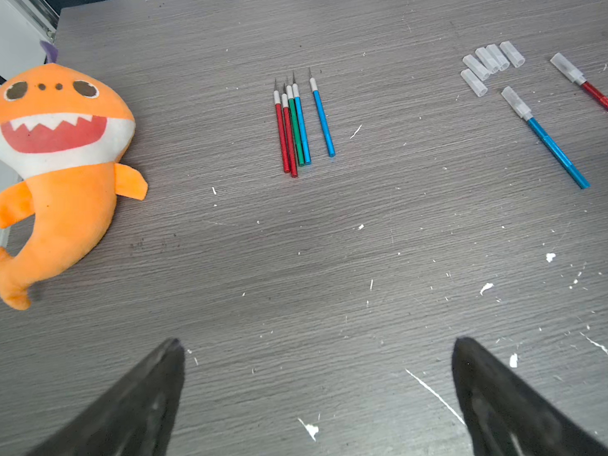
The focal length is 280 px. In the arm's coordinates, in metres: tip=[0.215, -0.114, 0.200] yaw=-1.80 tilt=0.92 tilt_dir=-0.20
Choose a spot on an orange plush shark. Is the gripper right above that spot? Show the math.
Orange plush shark: pixel (59, 125)
Spot straight below the gripper: (322, 347)
Error right in the picture ≈ -0.257 m
Error up in the picture ≈ 0.187 m
Picture right, in the arm's axes = (cos(yaw), sin(yaw)) = (cos(-1.80), sin(-1.80)) = (-0.227, -0.974)
Picture up, in the arm's axes = (-sin(yaw), cos(yaw)) = (0.974, -0.227)
Move = error right × picture right + error up × picture up = -0.257 × (-0.227, -0.974) + 0.187 × (0.974, -0.227) = (0.240, 0.208) m
New position = tip + move = (0.215, -0.114) + (0.240, 0.208) = (0.455, 0.094) m
Distance to move = √(0.240² + 0.208²) = 0.318 m
Lined up (within 0.02 m)? 0.318 ≥ 0.02, so no
